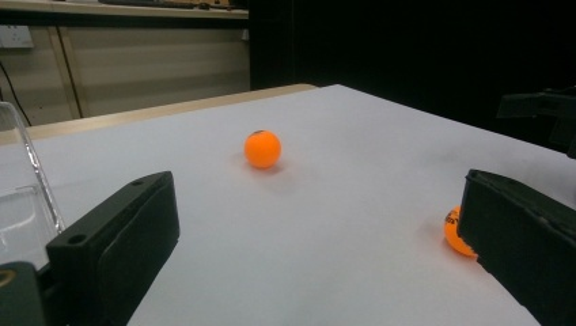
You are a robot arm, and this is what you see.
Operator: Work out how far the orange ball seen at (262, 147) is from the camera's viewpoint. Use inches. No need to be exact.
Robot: About 12 in.
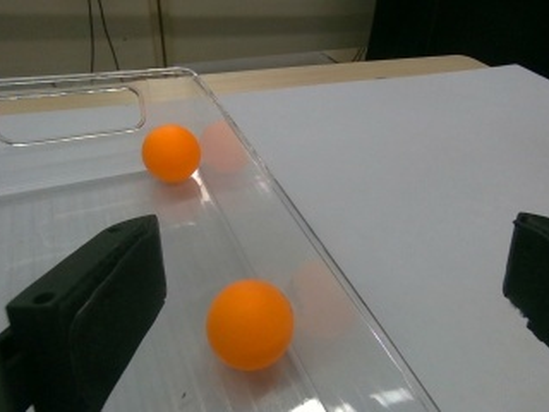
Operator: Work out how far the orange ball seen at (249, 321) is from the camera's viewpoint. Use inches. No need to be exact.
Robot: About 6 in.
